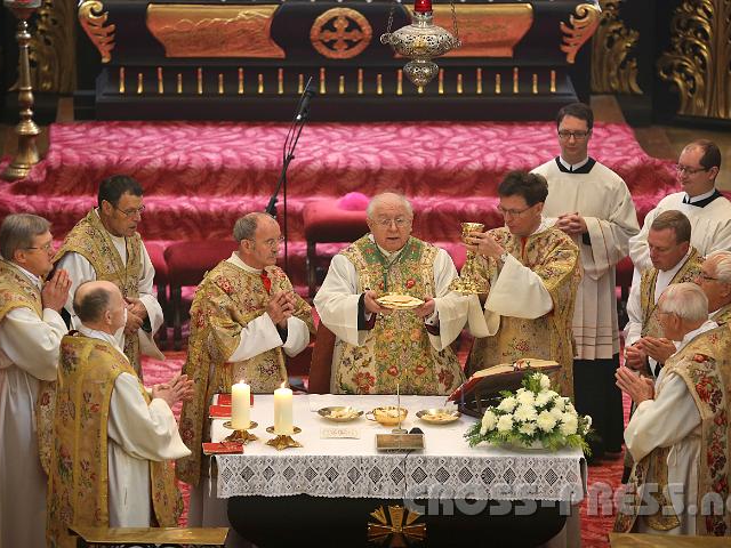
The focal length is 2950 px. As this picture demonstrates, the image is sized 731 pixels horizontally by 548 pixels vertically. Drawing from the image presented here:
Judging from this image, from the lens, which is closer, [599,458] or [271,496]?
[271,496]

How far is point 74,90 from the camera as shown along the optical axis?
2871cm

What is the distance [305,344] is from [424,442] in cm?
178

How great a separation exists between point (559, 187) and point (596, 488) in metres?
1.91

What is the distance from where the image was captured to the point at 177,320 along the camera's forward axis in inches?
808

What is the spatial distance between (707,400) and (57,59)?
1840 cm

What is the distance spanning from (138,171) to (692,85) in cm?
820

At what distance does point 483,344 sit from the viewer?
14694mm

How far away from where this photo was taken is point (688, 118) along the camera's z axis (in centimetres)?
2983

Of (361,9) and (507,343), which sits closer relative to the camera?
(507,343)

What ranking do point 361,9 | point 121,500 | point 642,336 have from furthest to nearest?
point 361,9 > point 642,336 > point 121,500

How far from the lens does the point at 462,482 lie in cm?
1209

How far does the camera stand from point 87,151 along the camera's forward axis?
23.9 metres

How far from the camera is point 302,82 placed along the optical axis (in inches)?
1022

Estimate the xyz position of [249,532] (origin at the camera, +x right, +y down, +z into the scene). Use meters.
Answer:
(-0.49, 1.10, 12.52)

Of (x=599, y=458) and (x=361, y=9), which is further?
(x=361, y=9)

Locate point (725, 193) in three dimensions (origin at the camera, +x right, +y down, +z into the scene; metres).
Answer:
(3.01, -0.67, 24.66)

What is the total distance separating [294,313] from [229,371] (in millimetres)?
552

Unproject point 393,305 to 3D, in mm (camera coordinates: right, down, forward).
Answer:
(129, 144, 13570)

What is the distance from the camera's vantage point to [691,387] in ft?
38.8

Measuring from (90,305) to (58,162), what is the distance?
12.0 meters

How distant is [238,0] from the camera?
25769 mm

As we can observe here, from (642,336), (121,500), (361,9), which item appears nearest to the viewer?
(121,500)
